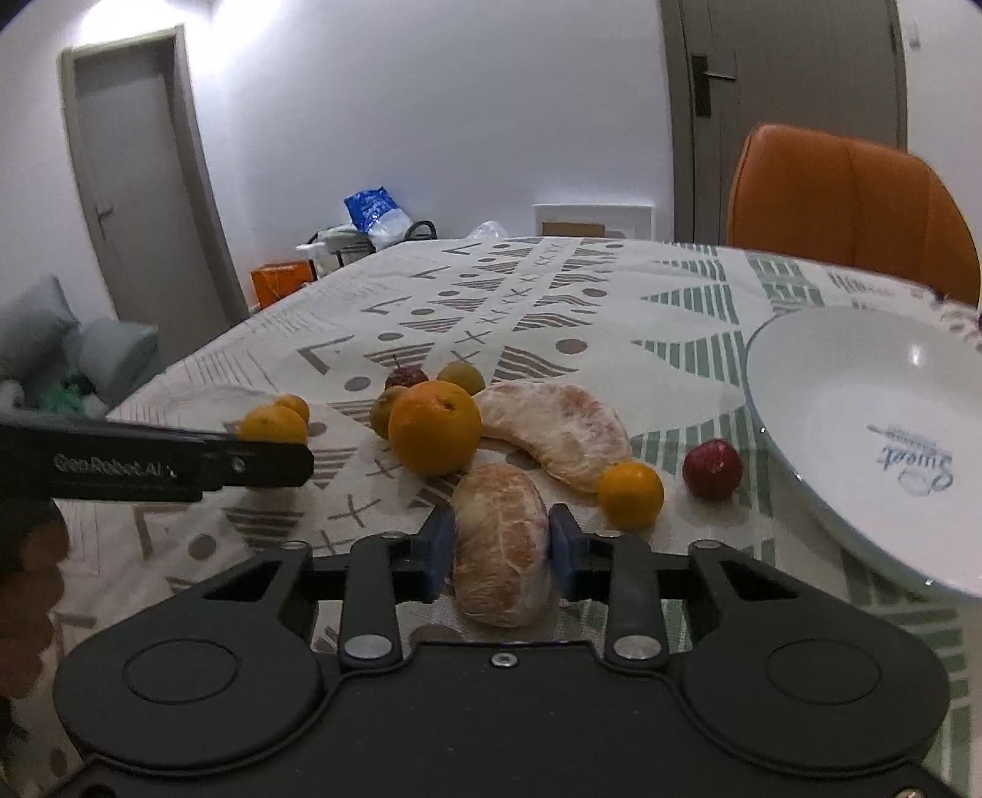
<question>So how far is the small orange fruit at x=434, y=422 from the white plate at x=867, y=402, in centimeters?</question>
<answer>roughly 22.8 centimeters</answer>
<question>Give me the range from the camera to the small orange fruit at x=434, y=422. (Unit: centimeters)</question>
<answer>Its depth is about 18.9 centimeters.</answer>
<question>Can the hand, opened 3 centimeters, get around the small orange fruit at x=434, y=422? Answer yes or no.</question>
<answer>no</answer>
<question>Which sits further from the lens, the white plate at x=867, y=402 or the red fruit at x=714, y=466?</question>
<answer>The more distant is the white plate.</answer>
